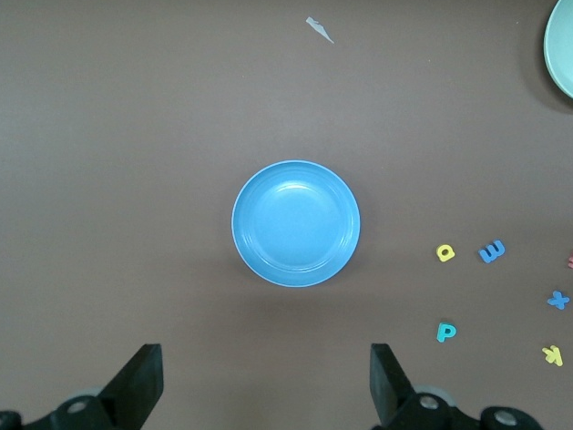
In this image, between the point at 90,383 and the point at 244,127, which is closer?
the point at 244,127

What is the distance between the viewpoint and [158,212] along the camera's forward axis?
1.894ft

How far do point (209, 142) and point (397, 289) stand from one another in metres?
0.385

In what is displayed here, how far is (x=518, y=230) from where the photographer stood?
1.814ft

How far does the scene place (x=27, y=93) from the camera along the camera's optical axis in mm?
568

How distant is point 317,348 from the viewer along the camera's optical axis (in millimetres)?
588

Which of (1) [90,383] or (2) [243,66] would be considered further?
(1) [90,383]

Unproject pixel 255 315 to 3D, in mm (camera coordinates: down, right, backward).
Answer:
(168, -52, -587)

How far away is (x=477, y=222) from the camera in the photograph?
0.555 meters

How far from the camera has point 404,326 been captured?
0.577m

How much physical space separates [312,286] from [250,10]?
442mm

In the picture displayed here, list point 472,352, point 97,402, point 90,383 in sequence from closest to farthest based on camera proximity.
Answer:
1. point 97,402
2. point 472,352
3. point 90,383

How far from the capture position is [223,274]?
0.583 meters

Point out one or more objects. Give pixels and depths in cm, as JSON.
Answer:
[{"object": "blue plate", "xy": [295, 223], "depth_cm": 56.3}]

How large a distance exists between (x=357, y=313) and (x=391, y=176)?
230 mm

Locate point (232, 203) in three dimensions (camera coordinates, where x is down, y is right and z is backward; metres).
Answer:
(-0.018, -0.086, -0.570)

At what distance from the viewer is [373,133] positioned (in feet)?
1.800

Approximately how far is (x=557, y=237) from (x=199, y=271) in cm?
57.8
